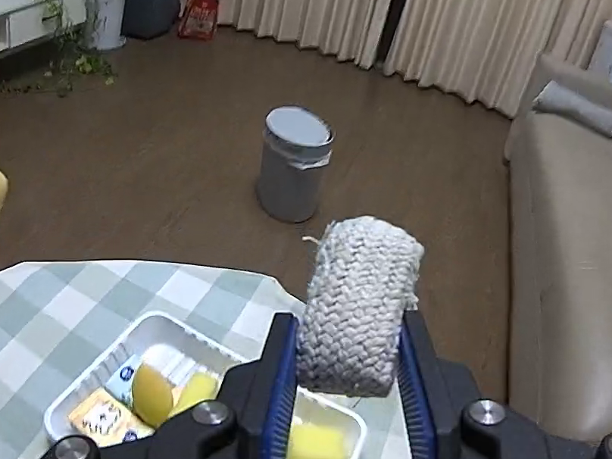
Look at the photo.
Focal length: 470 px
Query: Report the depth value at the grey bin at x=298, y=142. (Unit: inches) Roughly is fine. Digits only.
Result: 49
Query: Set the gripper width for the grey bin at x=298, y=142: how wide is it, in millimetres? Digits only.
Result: 192
